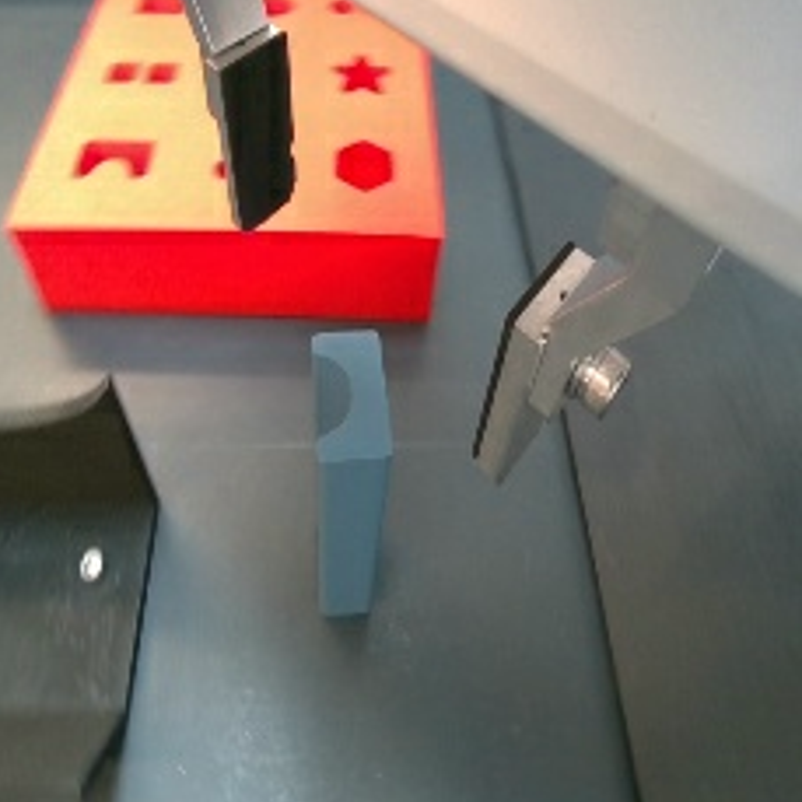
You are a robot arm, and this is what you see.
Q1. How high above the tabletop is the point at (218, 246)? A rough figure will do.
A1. Approx. 4cm

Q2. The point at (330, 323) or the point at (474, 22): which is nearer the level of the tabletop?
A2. The point at (330, 323)

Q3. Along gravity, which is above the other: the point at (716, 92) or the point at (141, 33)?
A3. The point at (716, 92)

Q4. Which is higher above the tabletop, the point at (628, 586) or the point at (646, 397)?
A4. The point at (646, 397)

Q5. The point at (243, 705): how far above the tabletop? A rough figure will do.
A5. Approx. 0cm

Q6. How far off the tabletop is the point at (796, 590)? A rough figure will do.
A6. Approx. 6cm

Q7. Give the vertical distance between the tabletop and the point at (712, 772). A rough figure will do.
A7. Approx. 3cm

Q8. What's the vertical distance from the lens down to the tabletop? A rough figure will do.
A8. Approx. 24cm

